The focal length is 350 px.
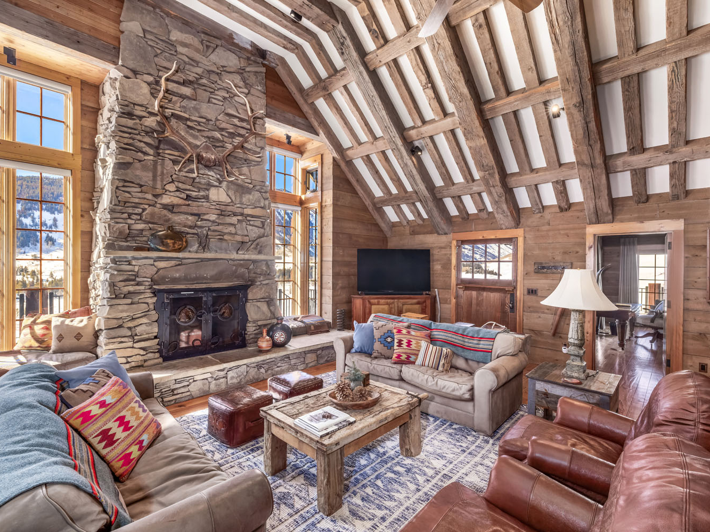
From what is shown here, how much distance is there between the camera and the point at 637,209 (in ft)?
14.8

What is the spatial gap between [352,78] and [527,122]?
2.25m

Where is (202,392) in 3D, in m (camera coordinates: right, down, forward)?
(-1.67, 1.39, 3.73)

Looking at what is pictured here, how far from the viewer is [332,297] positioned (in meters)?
6.11

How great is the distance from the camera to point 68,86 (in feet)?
12.6

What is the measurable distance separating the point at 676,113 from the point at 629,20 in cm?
109

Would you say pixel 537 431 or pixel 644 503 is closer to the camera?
pixel 644 503

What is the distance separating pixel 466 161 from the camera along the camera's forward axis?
4978 millimetres

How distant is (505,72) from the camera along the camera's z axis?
390 cm

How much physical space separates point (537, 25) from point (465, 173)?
190cm

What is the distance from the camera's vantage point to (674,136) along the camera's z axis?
3.70 m

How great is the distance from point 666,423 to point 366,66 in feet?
14.2

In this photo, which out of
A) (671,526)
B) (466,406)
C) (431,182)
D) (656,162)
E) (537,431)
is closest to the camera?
(671,526)

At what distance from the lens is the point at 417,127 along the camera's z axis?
4.73 m

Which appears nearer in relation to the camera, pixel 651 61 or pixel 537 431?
pixel 537 431

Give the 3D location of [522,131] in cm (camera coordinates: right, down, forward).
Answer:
(204, -165, 435)

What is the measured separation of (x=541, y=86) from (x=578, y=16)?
0.72 metres

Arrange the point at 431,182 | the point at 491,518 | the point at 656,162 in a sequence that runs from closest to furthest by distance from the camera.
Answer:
the point at 491,518 < the point at 656,162 < the point at 431,182

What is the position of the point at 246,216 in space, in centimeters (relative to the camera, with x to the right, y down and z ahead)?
(-145, -66, 460)

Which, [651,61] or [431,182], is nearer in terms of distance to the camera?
[651,61]

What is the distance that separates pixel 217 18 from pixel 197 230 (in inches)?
101

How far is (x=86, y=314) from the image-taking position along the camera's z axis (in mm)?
3721

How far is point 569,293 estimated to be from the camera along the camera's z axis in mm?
2871
